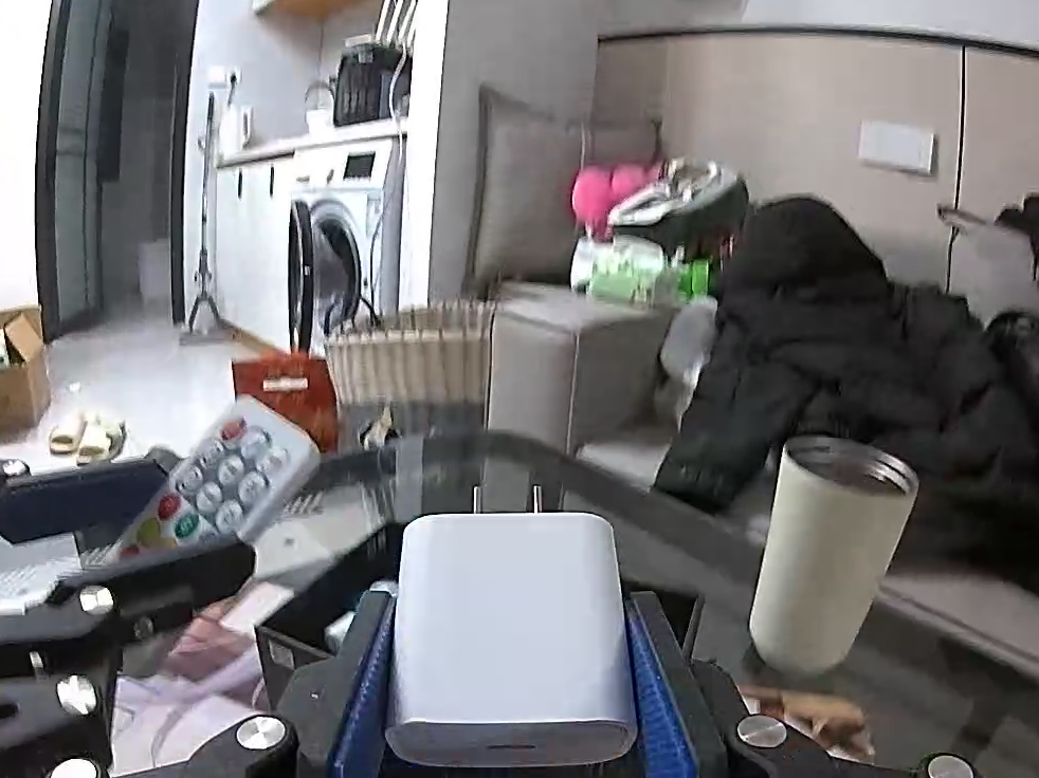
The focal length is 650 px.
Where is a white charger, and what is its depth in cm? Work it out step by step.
Location: (510, 655)
Edge pixels: (393, 640), (626, 640)
Apparent size = 626 − 393 = 233 px
Actual size ≈ 3.9 cm
Depth = focal length × actual size ÷ apparent size = 650 × 3.9 ÷ 233 = 10.9 cm
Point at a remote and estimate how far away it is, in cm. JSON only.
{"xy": [228, 488], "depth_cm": 16.1}
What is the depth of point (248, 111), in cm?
260.5
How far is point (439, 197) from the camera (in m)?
1.45
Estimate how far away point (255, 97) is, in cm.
268.1
